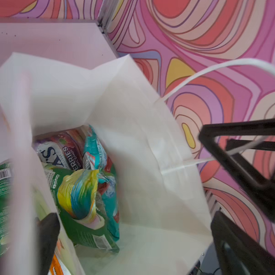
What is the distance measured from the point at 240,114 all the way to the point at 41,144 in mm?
473

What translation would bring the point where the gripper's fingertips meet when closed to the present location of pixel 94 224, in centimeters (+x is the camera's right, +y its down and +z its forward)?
(-4.8, 4.8, 9.0)

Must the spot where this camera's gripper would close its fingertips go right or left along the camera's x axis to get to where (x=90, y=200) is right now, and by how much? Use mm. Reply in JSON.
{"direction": "left", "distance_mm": 52}

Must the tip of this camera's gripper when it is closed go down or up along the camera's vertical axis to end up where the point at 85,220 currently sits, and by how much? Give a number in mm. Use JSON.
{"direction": "down", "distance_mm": 43}

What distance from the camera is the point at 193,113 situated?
1.688 feet

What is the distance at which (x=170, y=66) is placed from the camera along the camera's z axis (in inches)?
19.67

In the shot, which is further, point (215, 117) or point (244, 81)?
point (215, 117)

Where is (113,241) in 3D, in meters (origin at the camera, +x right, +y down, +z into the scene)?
(-0.034, 0.132, 0.210)

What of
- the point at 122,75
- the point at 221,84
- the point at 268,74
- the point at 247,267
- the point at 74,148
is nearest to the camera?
the point at 247,267

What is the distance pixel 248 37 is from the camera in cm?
34.9

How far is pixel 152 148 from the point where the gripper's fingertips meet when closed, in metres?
0.133

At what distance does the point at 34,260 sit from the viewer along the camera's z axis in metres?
0.074

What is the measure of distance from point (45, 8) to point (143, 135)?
50.2cm

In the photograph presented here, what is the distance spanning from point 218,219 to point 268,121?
0.077m

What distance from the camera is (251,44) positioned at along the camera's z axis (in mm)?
352

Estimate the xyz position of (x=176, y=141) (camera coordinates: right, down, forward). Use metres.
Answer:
(0.047, 0.004, 0.192)

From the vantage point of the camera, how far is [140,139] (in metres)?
0.231

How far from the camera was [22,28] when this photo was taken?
39.4 cm

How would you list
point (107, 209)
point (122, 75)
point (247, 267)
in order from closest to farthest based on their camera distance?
point (247, 267) → point (122, 75) → point (107, 209)

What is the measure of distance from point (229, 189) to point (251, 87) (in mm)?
320

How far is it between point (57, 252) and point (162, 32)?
0.544 m

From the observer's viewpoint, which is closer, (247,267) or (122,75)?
(247,267)

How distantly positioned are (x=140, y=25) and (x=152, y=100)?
1.497 ft

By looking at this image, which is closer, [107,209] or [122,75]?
[122,75]

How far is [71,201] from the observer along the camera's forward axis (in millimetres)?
181

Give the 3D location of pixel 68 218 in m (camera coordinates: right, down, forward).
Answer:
(-0.087, 0.095, 0.192)

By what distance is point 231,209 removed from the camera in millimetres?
570
